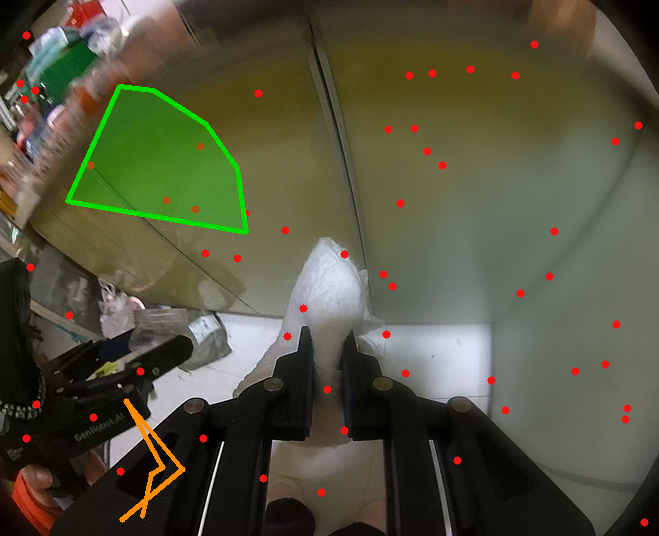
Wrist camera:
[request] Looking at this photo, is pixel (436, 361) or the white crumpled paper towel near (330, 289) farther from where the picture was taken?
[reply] Pixel (436, 361) is the farther one.
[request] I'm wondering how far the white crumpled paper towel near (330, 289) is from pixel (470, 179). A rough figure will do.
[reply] About 16cm.
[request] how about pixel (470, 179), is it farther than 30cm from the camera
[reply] no
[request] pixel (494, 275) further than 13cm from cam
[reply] yes
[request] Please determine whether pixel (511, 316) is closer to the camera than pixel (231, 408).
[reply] no
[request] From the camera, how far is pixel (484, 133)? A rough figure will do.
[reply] Somewhere near 13cm.
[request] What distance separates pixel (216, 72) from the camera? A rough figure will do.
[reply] Maybe 12cm.
